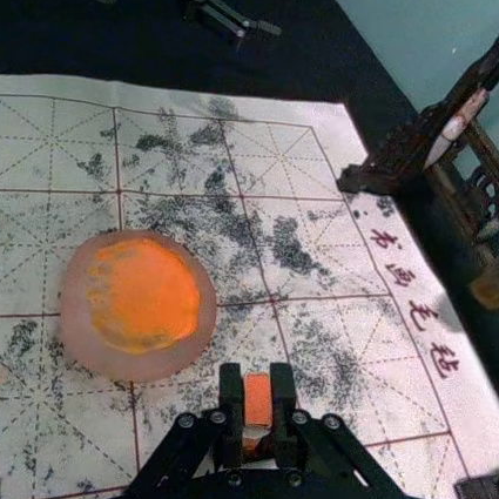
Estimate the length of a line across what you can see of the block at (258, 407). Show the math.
True size ≈ 1.7 cm
Edge pixels: (258, 373), (258, 427)
Size in pixels = 427 − 373 = 54 px
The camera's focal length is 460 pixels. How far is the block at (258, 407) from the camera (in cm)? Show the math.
Distance = focal length × true size / size in pixels = 460 × 1.7 / 54 = 14.5 cm
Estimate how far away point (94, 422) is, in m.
0.245
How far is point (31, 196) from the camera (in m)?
0.327
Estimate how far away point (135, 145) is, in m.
0.384
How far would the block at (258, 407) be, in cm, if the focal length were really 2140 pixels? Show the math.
Distance = focal length × true size / size in pixels = 2140 × 1.7 / 54 = 67.4 cm
